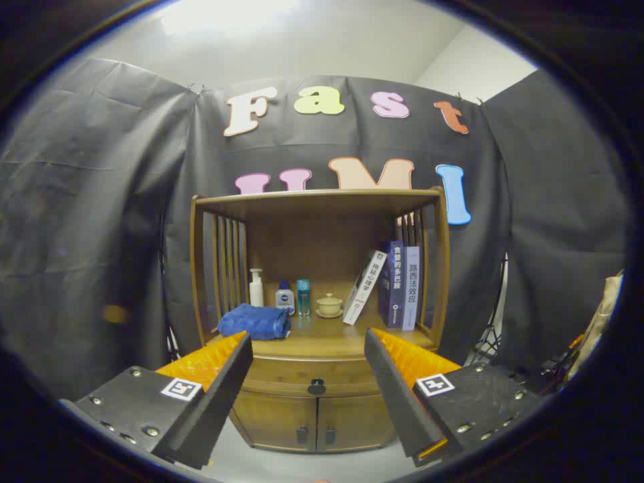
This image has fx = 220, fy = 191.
The camera sees the countertop near (321,339) at a depth of 49 cm.
The camera sees the small blue-capped bottle near (285,296) at a depth of 68 cm.
The camera sees the white pump bottle near (256,288) at a depth of 66 cm.
The camera sees the folded blue towel near (255,321) at a depth of 47 cm.
The camera sees the lidded cup near (329,305) at a depth of 64 cm.
The camera sees the dark round knob near (316,386) at a depth of 35 cm.
The photo places the point at (473,138) at a depth of 85 cm.
